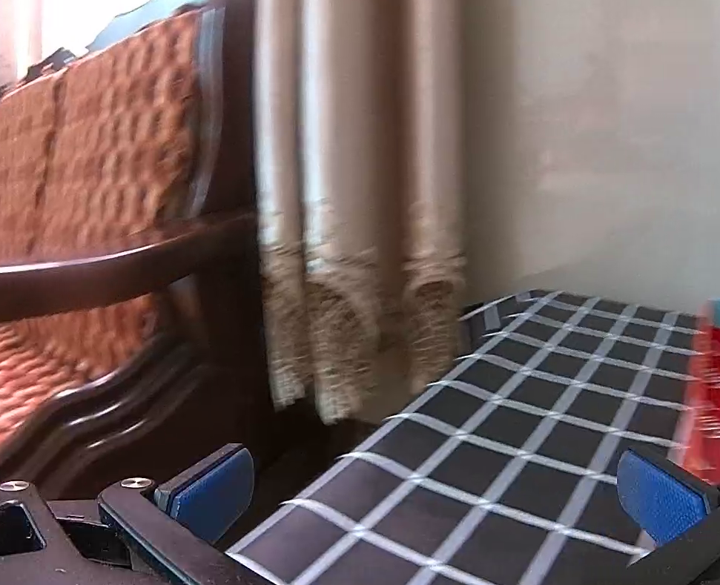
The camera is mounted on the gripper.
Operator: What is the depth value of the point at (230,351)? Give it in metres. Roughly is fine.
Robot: I'd estimate 0.66 m.
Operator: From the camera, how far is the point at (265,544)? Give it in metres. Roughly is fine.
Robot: That's 0.23 m.
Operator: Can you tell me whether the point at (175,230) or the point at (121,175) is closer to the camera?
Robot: Pretty sure it's the point at (175,230).
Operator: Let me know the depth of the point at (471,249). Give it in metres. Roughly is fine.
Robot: It's roughly 0.64 m from the lens.
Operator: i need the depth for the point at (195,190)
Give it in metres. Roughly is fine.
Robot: About 0.64 m from the camera.
